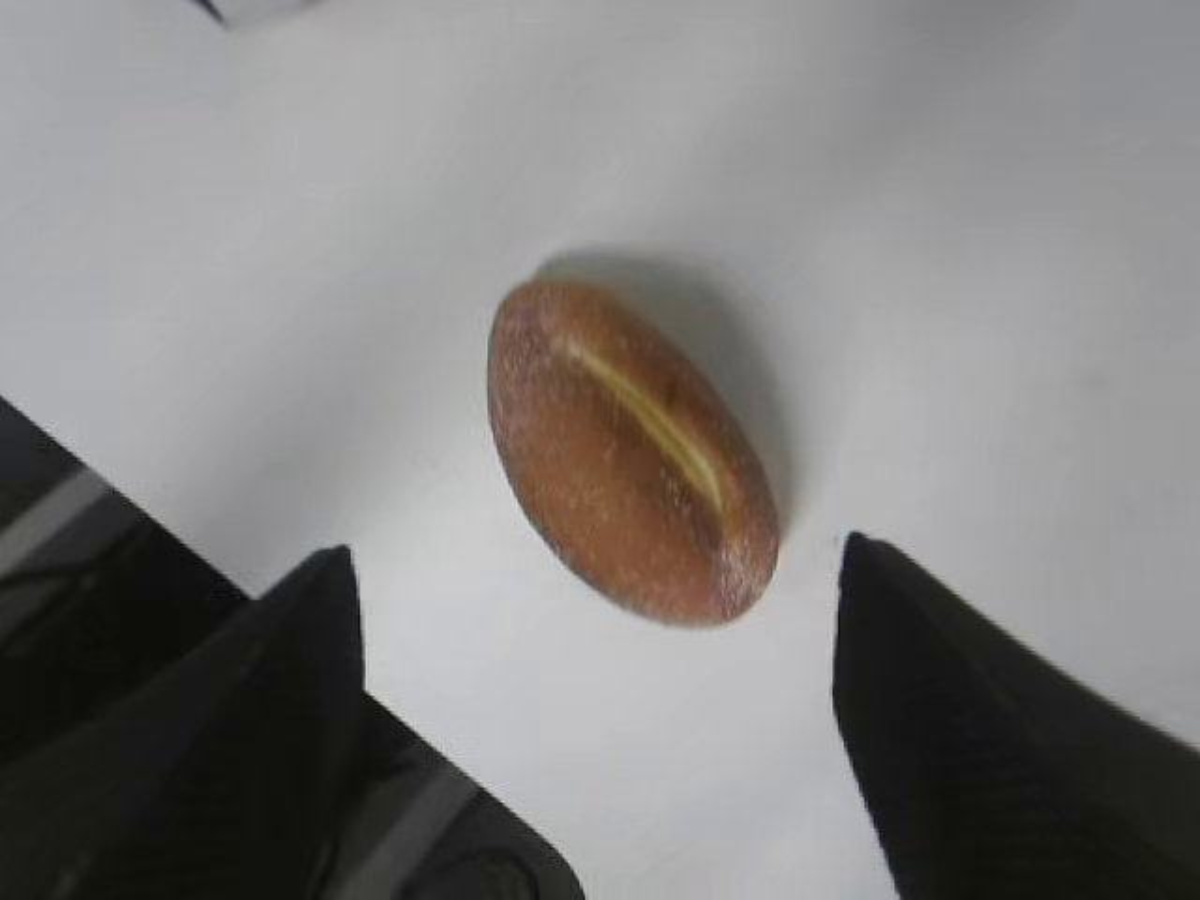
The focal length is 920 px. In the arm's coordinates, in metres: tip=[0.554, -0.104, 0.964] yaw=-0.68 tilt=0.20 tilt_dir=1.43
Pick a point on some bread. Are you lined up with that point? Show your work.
Bread: pixel (632, 452)
Going straight down, the gripper lands at: (634, 398)
Offset right in the picture ≈ 0.000 m
Offset up in the picture ≈ -0.014 m
Picture right, in the arm's axes = (cos(yaw), sin(yaw)) = (cos(-0.68), sin(-0.68)) = (0.778, -0.629)
Picture up, in the arm's axes = (-sin(yaw), cos(yaw)) = (0.629, 0.778)
Move = offset right * picture right + offset up * picture up = 0.000 * (0.778, -0.629) + (-0.014) * (0.629, 0.778) = (-0.009, -0.011) m
Goal = tip + move = (0.554, -0.104) + (-0.009, -0.011) = (0.545, -0.115) m
Distance to move = sqrt((-0.009)^2 + (-0.011)^2) = 0.014 m
Lined up (within 0.02 m)? 0.014 < 0.02, so yes
